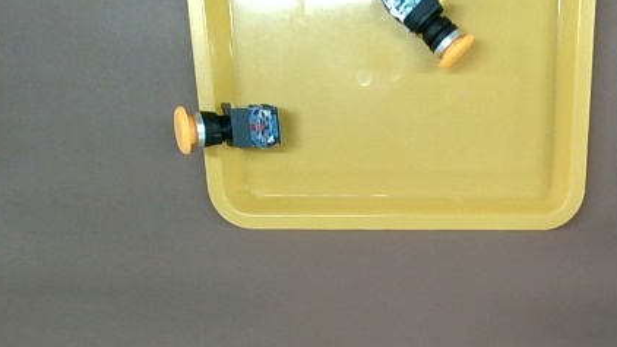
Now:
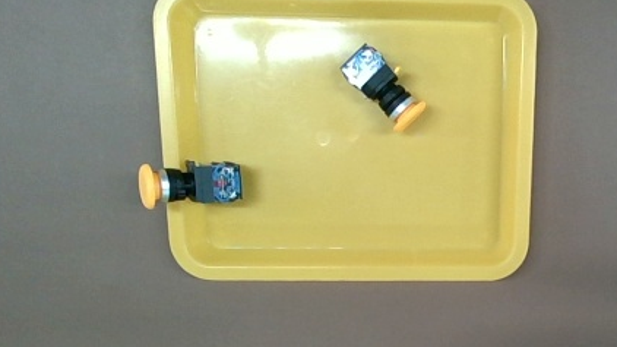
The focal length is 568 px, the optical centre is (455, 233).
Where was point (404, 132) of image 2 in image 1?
[450, 69]
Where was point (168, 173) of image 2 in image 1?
[204, 116]
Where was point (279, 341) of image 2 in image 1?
[322, 293]
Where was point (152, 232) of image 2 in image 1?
[190, 178]
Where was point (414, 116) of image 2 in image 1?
[461, 51]
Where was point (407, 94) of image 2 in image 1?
[453, 26]
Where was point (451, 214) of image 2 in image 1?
[500, 159]
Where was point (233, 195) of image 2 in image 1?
[271, 139]
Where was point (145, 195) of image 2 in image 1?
[181, 139]
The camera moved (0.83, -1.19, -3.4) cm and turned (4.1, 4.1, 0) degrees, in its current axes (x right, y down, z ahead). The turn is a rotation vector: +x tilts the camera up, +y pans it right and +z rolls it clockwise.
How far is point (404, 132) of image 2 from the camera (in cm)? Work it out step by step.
Match in image 1: (450, 69)
Lens distortion: small
Without the rotation = (450, 69) rotated by (-4.1, -4.1, 0) degrees = (410, 112)
Shift in y = 112 − 132 = -20 px
Pixels from centre = 112 − 233 = -121 px
Depth = (focal length × move down − pixels from centre × move ahead) ÷ shift = (568 × (-1.19) − (-121) × (-3.4)) ÷ (-20) = (-675.92 − 411.4) ÷ (-20) = -1087.32 ÷ (-20) = 54.4 cm
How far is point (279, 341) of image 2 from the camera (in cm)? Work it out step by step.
Match in image 1: (322, 293)
Lens distortion: small
Without the rotation = (322, 293) rotated by (-4.1, -4.1, 0) degrees = (277, 336)
Shift in y = 336 − 341 = -5 px, too small to triangulate
Estimated depth ≈ 57.0 cm
